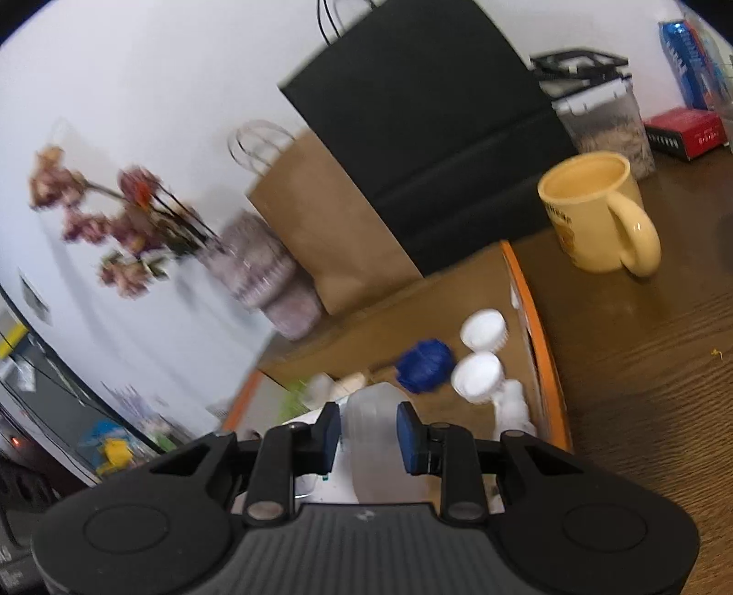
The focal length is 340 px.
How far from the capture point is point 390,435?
0.442 ft

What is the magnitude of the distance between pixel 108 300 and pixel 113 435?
134.6 centimetres

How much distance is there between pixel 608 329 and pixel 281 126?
0.520 m

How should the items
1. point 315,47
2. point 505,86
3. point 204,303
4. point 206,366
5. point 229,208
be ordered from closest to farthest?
1. point 505,86
2. point 315,47
3. point 229,208
4. point 204,303
5. point 206,366

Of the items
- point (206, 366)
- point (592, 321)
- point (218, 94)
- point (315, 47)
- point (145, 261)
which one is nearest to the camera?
point (592, 321)

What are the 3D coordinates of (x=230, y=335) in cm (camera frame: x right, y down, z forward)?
(-38.3, 1.4, 89.7)

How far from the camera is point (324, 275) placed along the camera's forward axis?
1.901 feet

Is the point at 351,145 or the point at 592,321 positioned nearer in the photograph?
the point at 592,321

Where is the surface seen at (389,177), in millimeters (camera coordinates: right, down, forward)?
(26, -184, 382)

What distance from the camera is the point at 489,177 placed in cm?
34.2

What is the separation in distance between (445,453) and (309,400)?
1.045 feet

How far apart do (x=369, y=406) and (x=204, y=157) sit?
608 mm

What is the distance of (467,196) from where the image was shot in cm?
36.6

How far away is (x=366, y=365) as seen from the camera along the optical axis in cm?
37.9

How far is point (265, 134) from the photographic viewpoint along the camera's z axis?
476 mm

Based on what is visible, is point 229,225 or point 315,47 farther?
point 229,225

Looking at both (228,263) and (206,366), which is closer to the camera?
(228,263)

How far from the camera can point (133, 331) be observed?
3.545ft

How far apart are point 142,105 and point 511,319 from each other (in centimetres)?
74.8

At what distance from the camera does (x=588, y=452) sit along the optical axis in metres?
0.165

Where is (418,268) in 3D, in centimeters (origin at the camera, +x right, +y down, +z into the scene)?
(6.8, -8.4, 45.7)

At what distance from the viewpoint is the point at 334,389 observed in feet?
1.239

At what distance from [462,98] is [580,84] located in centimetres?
13.6
